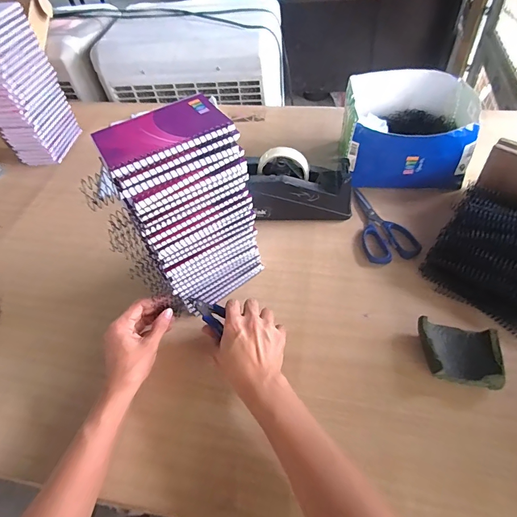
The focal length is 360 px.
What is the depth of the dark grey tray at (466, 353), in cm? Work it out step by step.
Edges: (421, 345), (503, 361)
Real span across the view: about 10.2 cm
Span in pixels = sqrt((503 - 421)^2 + (361 - 345)^2) = 84 px
Distance from the camera = focal length * real span / span in pixels = 360 * 10.2 / 84 = 43.7 cm
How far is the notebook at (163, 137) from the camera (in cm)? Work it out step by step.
Edges: (100, 156), (222, 112)
Real span across the view: about 13.3 cm
Span in pixels = sqrt((222 - 100)^2 + (156 - 112)^2) = 130 px
Distance from the camera = focal length * real span / span in pixels = 360 * 13.3 / 130 = 36.8 cm
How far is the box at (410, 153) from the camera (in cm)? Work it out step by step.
Edges: (341, 128), (480, 128)
Real span across the view: about 25.7 cm
Span in pixels = 480 - 341 = 139 px
Distance from the camera = focal length * real span / span in pixels = 360 * 25.7 / 139 = 66.6 cm
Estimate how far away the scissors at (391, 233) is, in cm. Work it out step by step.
Edges: (352, 192), (421, 249)
Real span across the view: about 15.0 cm
Span in pixels = sqrt((421 - 352)^2 + (249 - 192)^2) = 89 px
Distance from the camera = focal length * real span / span in pixels = 360 * 15.0 / 89 = 60.7 cm
